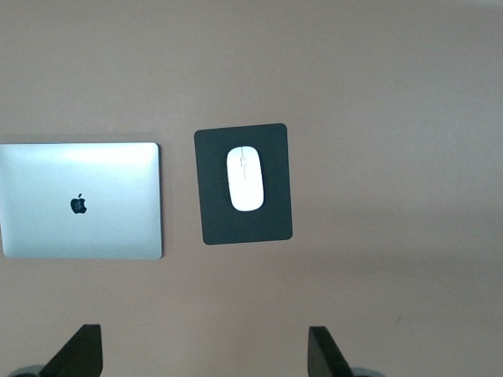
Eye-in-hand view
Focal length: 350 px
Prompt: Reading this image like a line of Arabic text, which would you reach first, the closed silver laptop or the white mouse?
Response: the white mouse

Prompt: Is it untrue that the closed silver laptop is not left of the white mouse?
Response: yes

